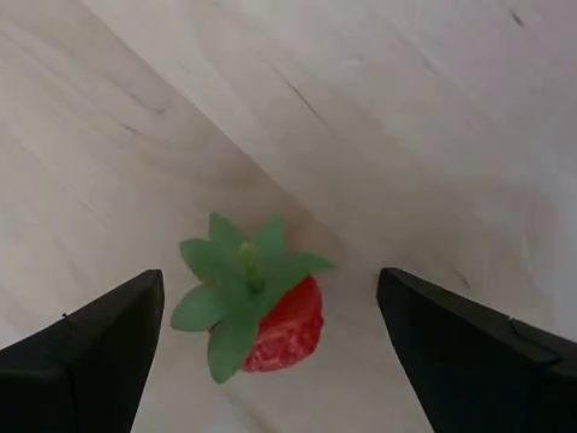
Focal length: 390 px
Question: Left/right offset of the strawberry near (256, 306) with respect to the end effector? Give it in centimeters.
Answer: I'd say 0.5 cm left.

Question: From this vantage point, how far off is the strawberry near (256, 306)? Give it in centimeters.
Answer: I'd estimate 8.9 cm.

